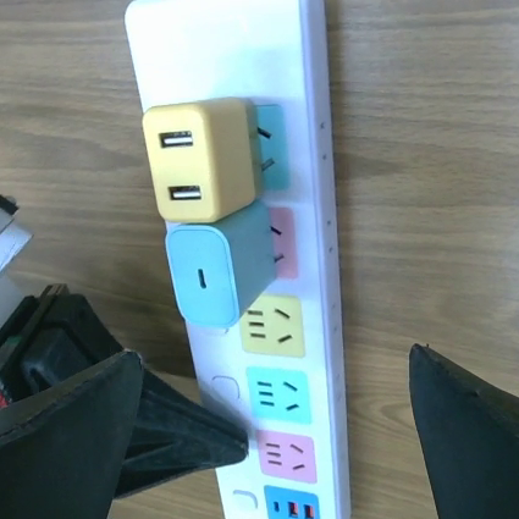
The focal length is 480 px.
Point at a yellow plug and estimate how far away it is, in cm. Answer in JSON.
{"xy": [203, 143], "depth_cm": 15.8}
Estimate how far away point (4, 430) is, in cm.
8.4
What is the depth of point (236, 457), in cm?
25.7
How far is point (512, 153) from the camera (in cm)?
19.7
